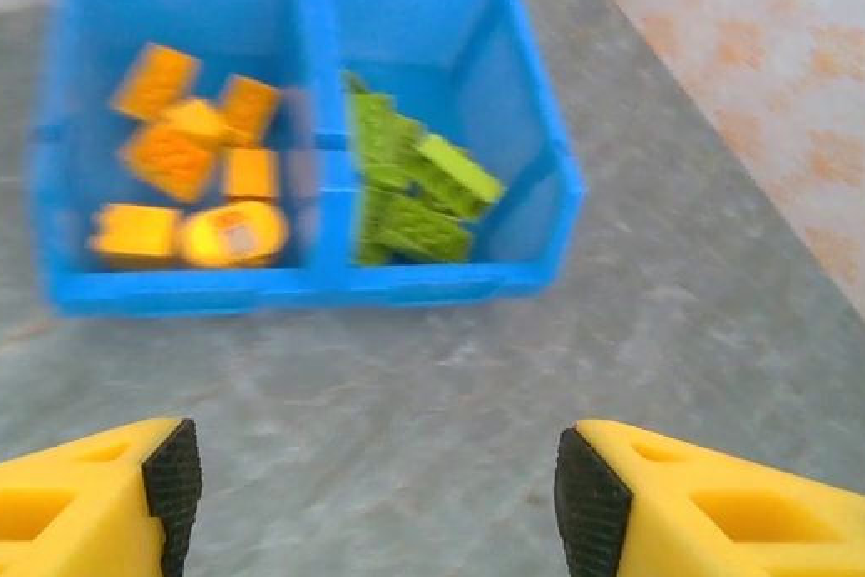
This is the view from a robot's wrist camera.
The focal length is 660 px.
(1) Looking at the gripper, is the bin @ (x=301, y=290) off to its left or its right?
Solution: The answer is left.
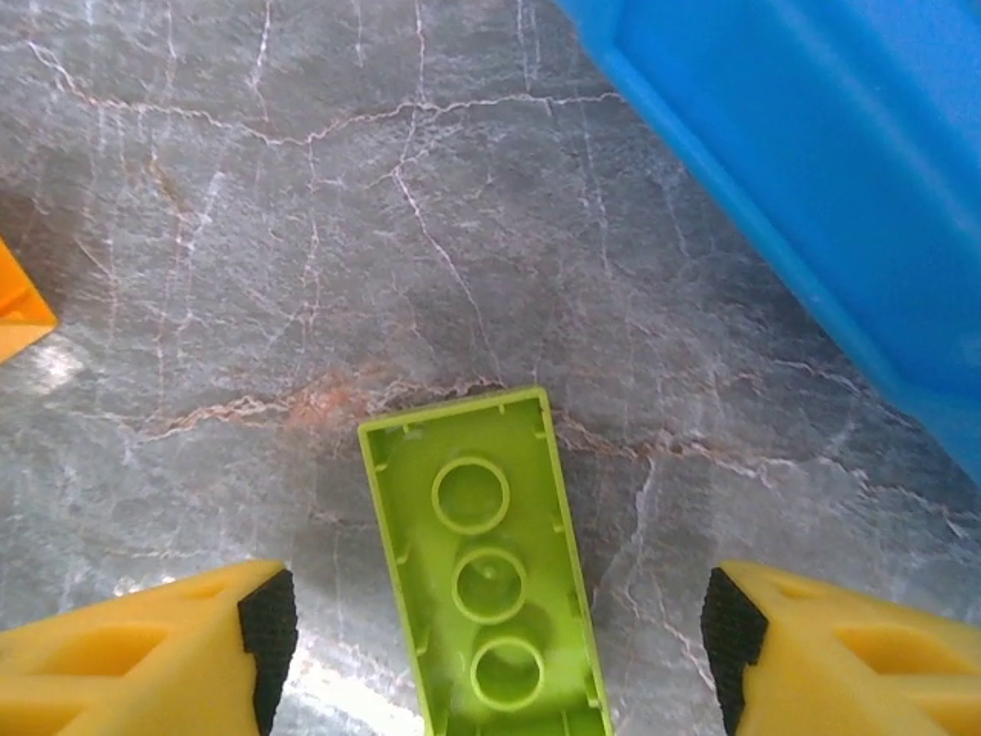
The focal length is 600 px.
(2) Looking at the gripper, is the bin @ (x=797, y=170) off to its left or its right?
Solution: The answer is right.
